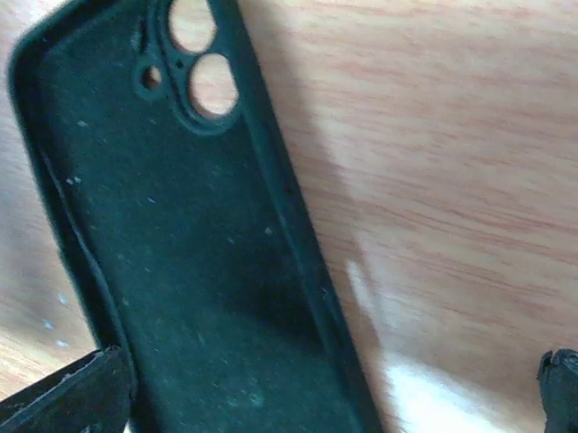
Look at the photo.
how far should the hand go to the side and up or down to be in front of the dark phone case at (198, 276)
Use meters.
0.037 to the left, 0.003 up
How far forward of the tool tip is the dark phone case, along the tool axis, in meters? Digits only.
0.032
